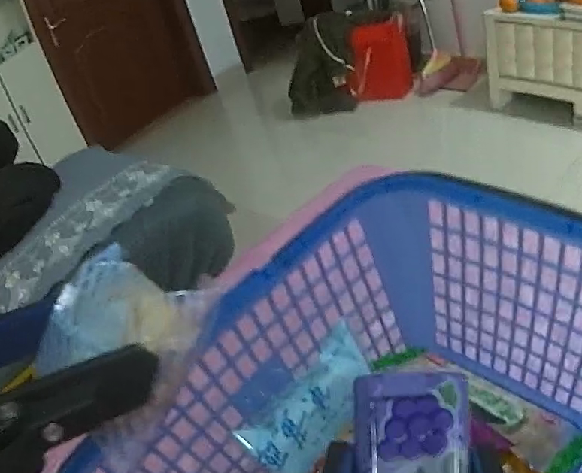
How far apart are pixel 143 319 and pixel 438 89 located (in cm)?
185.8

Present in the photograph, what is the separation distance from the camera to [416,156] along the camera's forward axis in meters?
1.382

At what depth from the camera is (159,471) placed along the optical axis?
20.4 centimetres

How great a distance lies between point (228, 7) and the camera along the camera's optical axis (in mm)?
2683

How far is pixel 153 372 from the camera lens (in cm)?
13.7

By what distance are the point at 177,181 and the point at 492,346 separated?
23.47 inches

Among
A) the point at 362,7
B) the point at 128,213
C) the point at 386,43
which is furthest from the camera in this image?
the point at 362,7

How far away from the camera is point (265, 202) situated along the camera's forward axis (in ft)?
4.763

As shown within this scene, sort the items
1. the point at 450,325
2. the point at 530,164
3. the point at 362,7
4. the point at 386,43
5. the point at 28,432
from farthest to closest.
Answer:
the point at 362,7, the point at 386,43, the point at 530,164, the point at 450,325, the point at 28,432

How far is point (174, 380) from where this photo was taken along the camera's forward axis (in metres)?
0.145

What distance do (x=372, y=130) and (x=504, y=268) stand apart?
57.91 inches

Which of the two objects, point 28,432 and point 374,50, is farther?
point 374,50

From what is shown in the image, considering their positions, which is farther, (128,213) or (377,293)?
(128,213)

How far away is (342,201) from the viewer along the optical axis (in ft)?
0.836

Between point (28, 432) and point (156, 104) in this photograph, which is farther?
point (156, 104)

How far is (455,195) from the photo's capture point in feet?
0.749

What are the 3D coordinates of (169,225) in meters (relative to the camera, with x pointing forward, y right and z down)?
(0.685, -0.184, -0.023)

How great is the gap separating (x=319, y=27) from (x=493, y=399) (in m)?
1.724

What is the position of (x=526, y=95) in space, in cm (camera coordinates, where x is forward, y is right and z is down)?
(153.0, 83.8, -57.6)

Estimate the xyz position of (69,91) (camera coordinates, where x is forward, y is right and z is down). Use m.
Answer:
(2.238, -1.241, -0.832)

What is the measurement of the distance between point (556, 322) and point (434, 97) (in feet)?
5.490

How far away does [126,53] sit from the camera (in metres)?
2.424

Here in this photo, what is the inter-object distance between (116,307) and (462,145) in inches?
54.52
